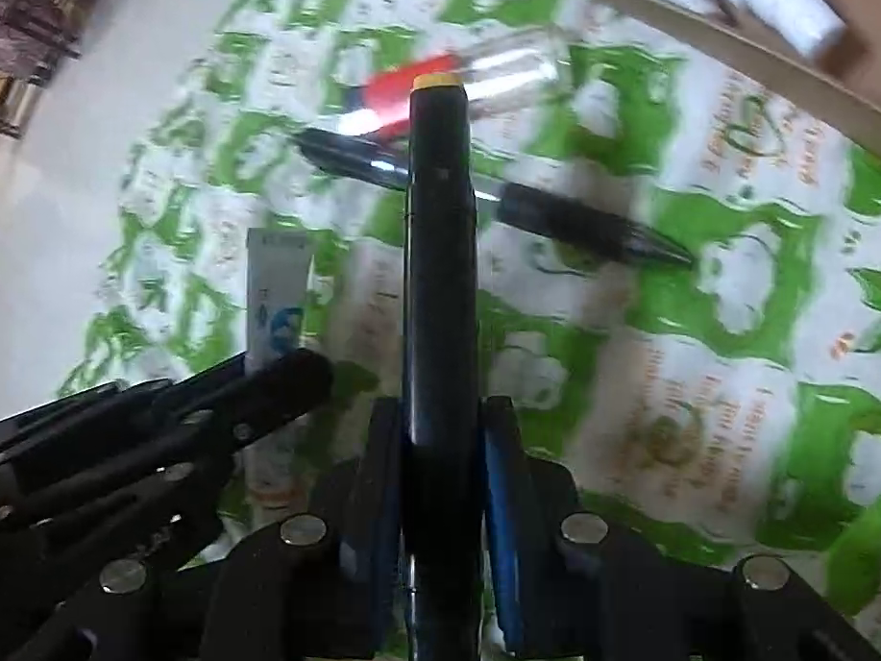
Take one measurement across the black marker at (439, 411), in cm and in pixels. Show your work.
Physical span ≈ 1.5 cm
Endpoints: (403, 412), (480, 411)
Apparent span = √((480 - 403)² + (412 - 411)²) = 77 px
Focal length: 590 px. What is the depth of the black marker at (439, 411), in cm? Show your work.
Distance = focal length · physical span / apparent span = 590 · 1.5 / 77 = 11.5 cm
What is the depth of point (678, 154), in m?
0.142
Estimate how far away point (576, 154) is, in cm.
15.9
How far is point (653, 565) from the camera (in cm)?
6.8
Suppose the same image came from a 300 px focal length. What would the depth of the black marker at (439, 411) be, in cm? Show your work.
Distance = focal length · physical span / apparent span = 300 · 1.5 / 77 = 5.8 cm
